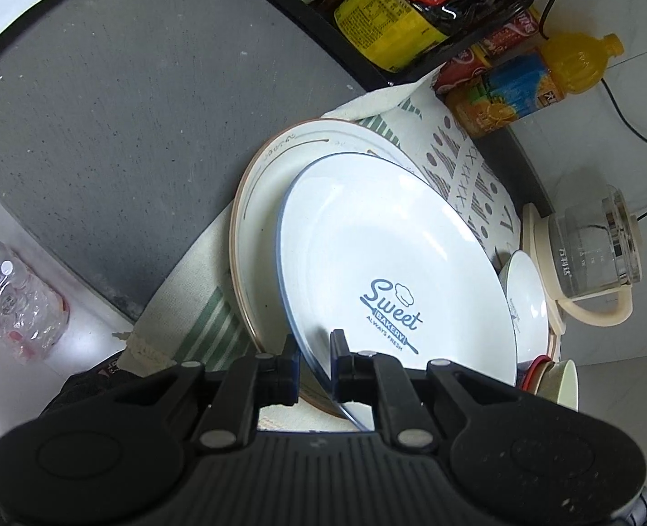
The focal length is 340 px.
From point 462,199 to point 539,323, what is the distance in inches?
8.87

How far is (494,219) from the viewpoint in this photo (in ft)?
1.37

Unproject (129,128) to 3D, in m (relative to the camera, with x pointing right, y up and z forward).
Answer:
(-0.117, 0.081, 0.168)

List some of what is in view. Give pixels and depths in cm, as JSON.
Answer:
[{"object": "larger brown-rimmed plate", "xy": [256, 210], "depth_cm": 17.5}]

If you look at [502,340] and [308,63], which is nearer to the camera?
[502,340]

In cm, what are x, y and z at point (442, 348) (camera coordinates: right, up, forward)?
(8.3, -5.9, 22.1)

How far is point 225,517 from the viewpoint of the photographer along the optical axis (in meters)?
0.04

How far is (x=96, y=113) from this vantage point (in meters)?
0.15

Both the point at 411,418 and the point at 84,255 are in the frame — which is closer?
the point at 411,418

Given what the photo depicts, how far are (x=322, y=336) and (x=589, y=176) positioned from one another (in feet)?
1.91

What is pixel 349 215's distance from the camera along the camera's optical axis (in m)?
0.21

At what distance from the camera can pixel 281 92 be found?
244mm

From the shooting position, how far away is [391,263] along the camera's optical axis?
0.738 ft

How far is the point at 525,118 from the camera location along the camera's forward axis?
438 mm

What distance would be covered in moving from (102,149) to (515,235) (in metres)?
0.51

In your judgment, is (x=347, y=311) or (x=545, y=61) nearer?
(x=347, y=311)

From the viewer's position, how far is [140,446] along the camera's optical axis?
0.05 m

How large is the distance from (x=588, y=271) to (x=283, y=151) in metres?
0.47
